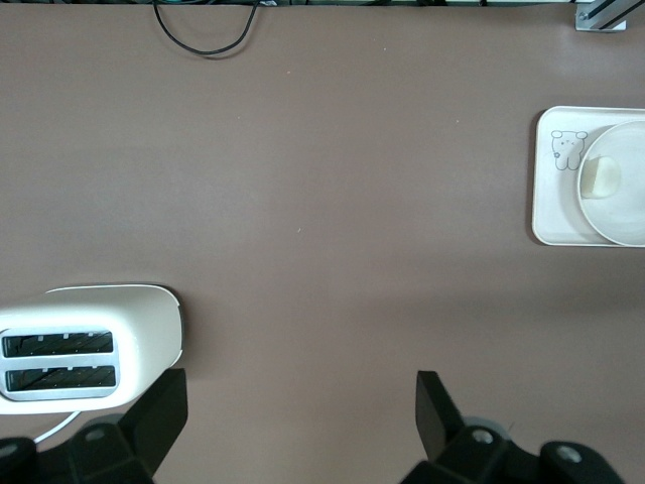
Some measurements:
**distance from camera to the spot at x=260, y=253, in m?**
Maybe 0.623 meters.

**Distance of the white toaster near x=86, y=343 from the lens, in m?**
I'd say 0.506 meters.

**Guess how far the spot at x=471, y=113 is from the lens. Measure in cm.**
It's roughly 62.2 centimeters from the lens.

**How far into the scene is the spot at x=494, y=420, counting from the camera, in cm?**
It's about 65.2 centimeters away.

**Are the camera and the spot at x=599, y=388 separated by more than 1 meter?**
No

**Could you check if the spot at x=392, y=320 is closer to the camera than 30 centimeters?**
No

